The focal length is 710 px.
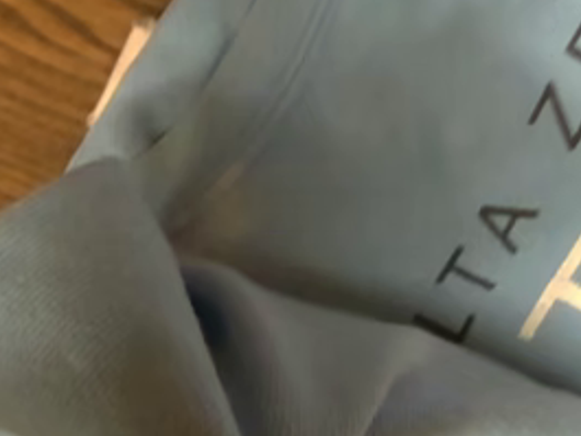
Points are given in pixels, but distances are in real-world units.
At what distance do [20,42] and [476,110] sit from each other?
0.12 m

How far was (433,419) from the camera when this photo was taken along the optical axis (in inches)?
6.68

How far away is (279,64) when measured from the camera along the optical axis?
16.9 centimetres

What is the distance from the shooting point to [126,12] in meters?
0.18

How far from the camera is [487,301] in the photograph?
17.8cm

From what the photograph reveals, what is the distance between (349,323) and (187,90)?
0.07 metres

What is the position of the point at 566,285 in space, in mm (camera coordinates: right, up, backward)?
(68, -17, -176)

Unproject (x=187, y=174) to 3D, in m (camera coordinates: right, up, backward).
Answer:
(-0.025, 0.011, -0.174)

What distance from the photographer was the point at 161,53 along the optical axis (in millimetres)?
167

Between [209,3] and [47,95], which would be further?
[47,95]

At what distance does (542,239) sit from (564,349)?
2.9 centimetres

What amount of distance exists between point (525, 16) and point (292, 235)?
0.07 meters

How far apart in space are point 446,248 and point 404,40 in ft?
0.17

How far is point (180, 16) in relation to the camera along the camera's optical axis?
0.17m

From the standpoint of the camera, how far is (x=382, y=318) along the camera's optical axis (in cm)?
18.2

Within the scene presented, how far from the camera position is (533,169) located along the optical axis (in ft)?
0.56

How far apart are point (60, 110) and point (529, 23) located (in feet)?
0.39

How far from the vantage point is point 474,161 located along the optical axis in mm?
172

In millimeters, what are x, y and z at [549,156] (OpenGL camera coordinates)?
(61, 14, -170)
